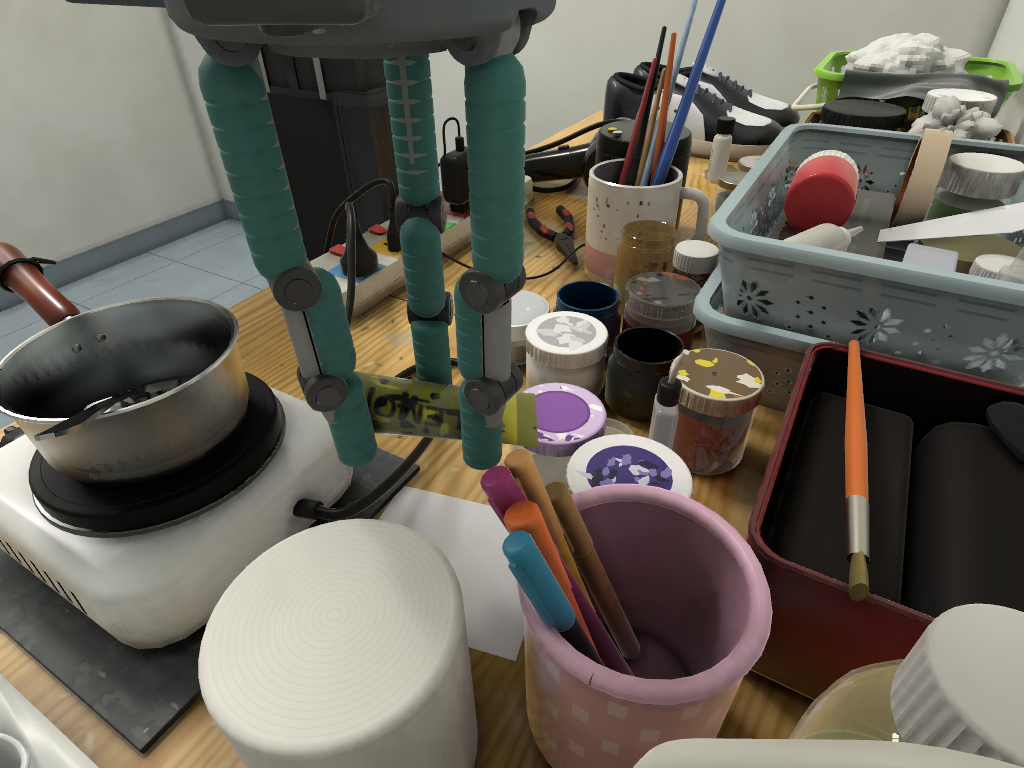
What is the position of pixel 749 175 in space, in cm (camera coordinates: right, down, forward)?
(17.3, -15.2, 43.7)

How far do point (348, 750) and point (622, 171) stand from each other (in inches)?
20.21

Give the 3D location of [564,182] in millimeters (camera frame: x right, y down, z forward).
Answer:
(70, -270, 804)

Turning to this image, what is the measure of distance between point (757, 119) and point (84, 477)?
0.897m

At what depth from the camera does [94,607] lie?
25.4 cm

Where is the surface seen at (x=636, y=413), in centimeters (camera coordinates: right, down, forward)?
(8.3, 2.0, 40.2)

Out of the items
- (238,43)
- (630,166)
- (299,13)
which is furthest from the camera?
(630,166)

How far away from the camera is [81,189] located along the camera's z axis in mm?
2190

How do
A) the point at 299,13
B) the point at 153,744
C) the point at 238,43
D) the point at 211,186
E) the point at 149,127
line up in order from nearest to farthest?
1. the point at 299,13
2. the point at 238,43
3. the point at 153,744
4. the point at 149,127
5. the point at 211,186

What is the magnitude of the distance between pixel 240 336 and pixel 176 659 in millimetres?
294

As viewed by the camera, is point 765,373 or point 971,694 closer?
point 971,694

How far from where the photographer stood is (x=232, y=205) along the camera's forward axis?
2667mm

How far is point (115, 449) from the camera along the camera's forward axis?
0.832ft

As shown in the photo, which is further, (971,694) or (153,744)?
(153,744)

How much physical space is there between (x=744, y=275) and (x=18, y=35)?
252.8 centimetres

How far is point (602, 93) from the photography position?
63.27 inches

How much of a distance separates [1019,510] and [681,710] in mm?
190

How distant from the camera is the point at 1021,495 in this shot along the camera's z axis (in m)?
0.264

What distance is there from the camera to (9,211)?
2022mm

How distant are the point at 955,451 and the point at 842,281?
0.348 feet

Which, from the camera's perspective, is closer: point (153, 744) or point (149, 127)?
point (153, 744)

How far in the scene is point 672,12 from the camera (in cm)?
142.6

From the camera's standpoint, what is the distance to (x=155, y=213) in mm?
2447
